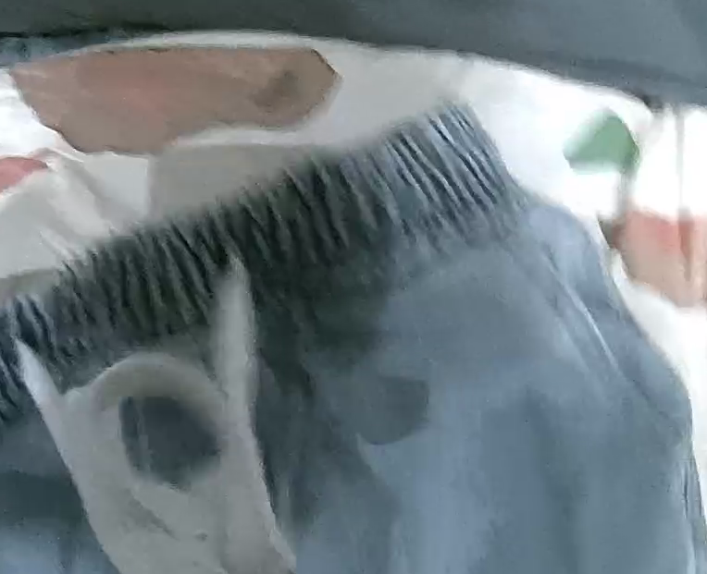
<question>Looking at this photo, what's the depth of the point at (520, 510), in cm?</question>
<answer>Looks like 19.0 centimetres.</answer>
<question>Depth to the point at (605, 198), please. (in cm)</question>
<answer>That's 27.6 centimetres.</answer>
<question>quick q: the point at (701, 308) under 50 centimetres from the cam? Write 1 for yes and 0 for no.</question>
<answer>1</answer>
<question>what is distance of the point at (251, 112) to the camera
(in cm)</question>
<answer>29.4 centimetres or so.</answer>
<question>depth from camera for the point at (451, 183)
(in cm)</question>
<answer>Depth: 21.0 centimetres.</answer>
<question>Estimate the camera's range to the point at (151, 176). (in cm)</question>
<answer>It's about 27.3 centimetres away.</answer>
